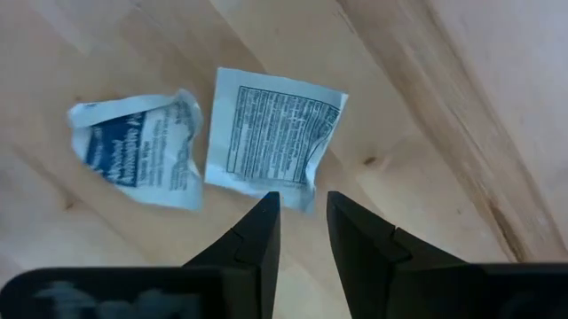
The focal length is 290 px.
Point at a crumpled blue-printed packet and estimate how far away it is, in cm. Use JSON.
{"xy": [138, 151], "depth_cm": 10.3}
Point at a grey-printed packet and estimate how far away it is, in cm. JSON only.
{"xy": [297, 191], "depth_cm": 11.6}
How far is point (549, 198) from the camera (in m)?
0.13
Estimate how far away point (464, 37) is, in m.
0.10
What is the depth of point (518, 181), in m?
0.12
